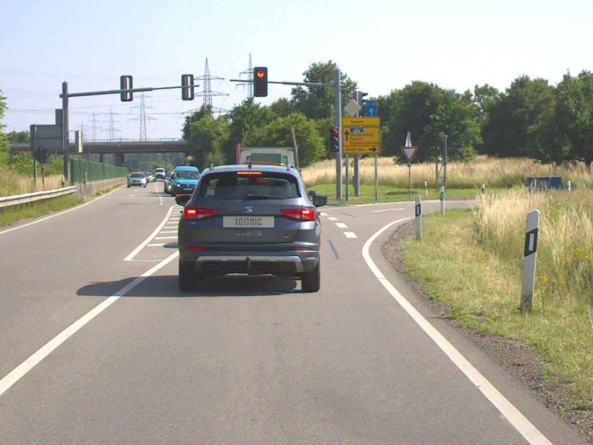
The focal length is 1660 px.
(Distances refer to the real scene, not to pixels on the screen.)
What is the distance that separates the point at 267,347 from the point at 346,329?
5.89 ft

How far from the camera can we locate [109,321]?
16.5 meters

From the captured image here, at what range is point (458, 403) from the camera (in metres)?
10.9

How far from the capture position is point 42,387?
11.4m

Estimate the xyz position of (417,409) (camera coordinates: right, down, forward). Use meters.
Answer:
(0.77, 1.18, 10.60)

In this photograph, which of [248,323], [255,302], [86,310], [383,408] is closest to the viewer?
[383,408]

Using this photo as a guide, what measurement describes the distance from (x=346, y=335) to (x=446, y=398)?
169 inches

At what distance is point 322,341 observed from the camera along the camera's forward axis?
1465 cm

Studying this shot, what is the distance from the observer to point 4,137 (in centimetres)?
5923

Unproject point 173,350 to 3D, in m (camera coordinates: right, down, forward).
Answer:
(-1.05, 1.08, 14.15)

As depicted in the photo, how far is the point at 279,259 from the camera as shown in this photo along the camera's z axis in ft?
65.4

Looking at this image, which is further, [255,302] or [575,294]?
[575,294]

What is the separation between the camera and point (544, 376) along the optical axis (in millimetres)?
12321

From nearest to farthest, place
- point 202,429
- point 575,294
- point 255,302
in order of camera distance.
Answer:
point 202,429 < point 255,302 < point 575,294

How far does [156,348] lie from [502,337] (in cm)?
318

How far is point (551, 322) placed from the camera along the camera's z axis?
16260mm

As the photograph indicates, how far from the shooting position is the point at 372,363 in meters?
13.3

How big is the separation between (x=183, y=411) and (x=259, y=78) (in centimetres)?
6799

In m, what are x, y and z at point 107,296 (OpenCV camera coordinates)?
(-2.27, 0.88, 19.93)

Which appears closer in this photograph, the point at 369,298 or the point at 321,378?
the point at 321,378

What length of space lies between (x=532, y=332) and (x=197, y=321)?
3.40 meters

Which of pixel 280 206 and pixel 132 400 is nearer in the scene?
pixel 132 400

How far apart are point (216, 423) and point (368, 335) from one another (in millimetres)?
5338
